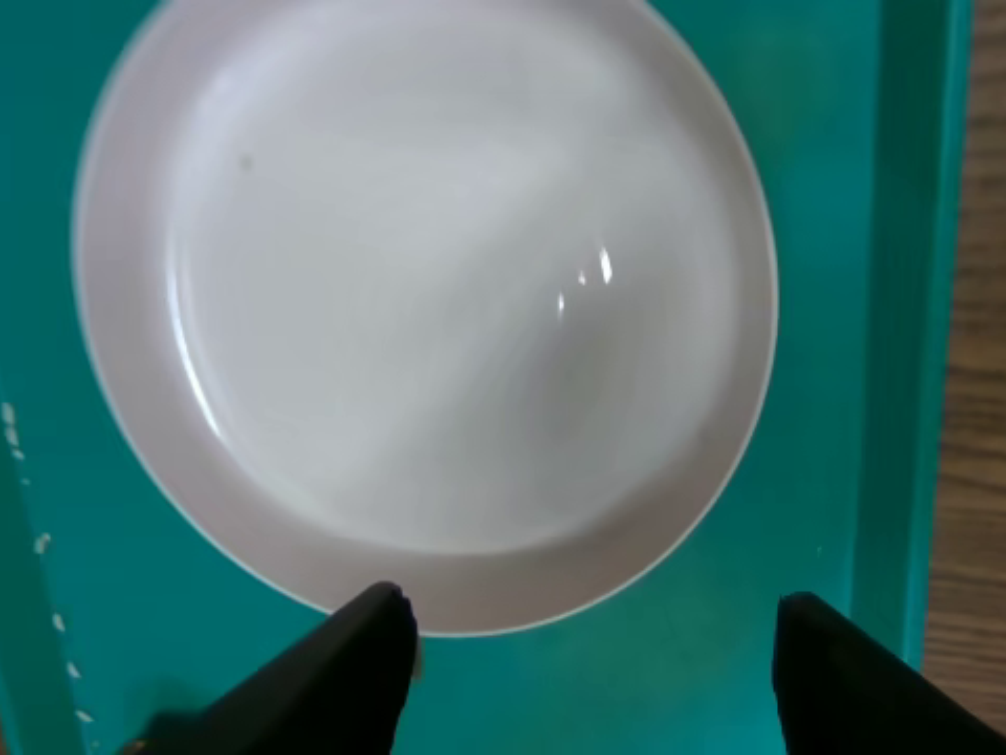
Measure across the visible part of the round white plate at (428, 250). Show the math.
Physical size ≈ 20.4 cm
Edges: (80, 317), (774, 317)
Apparent size = 774 - 80 = 694 px
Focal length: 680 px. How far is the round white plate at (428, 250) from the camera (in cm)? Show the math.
Depth = focal length · physical size / apparent size = 680 · 20.4 / 694 = 20.0 cm
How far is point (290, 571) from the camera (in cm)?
21.6
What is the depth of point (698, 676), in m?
0.214
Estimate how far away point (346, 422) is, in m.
0.203
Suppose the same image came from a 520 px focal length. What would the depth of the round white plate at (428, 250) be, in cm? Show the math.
Depth = focal length · physical size / apparent size = 520 · 20.4 / 694 = 15.3 cm
